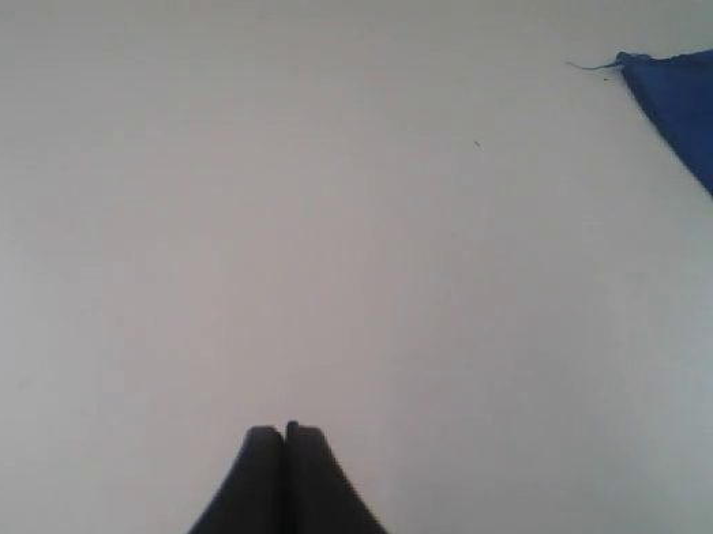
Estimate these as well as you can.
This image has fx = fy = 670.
What's the distance between the gripper's fingertips and the blue towel at pixel column 675, row 102? (Unit: cm) Number only. 38.5
